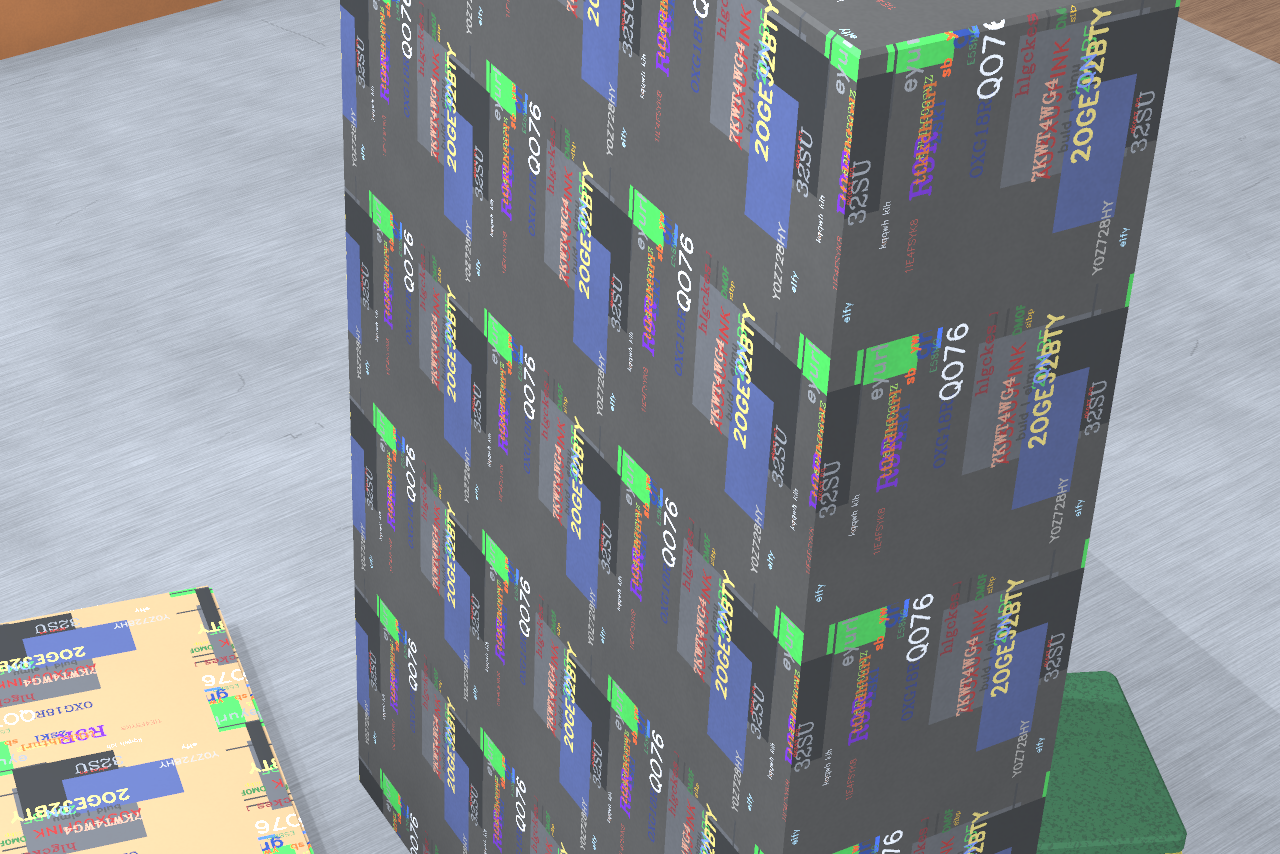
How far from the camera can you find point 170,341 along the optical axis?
2.781ft

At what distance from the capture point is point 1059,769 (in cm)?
65.0

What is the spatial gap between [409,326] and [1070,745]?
0.212m

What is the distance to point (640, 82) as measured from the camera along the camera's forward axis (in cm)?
44.2

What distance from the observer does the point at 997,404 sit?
0.435 metres

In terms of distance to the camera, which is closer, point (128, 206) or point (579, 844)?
point (579, 844)

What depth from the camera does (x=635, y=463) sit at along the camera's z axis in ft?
1.577

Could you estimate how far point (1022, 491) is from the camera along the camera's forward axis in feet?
1.476

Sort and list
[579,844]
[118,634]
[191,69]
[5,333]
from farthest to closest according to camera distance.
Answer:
[191,69], [5,333], [118,634], [579,844]

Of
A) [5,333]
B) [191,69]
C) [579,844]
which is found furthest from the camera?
[191,69]

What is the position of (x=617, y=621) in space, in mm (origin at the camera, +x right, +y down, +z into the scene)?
(-4, 38, 505)

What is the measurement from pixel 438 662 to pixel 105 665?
0.412ft

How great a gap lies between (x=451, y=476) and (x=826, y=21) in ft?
0.656

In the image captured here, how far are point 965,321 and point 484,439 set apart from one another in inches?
5.87

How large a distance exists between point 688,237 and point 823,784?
10.2 centimetres

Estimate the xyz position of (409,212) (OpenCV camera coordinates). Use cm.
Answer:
(-4.9, -4.5, 54.6)

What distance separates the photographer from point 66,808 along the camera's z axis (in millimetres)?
635

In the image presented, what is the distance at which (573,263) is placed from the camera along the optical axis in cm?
48.3

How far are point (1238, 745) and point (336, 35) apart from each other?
50.9 centimetres

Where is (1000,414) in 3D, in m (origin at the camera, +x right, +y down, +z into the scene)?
(0.061, -0.002, 0.437)

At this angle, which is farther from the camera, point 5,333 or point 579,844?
point 5,333

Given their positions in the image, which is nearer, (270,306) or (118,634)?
(118,634)

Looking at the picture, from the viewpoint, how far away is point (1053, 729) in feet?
1.609
